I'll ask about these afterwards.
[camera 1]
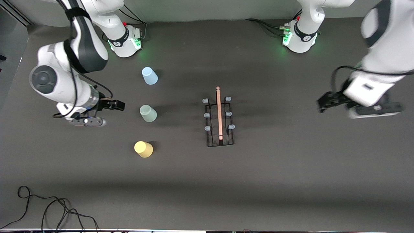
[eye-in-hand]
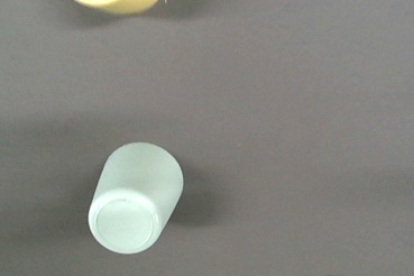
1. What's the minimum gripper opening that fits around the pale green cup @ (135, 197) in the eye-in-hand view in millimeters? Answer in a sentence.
The estimated width of the pale green cup @ (135, 197) in the eye-in-hand view is 64 mm.
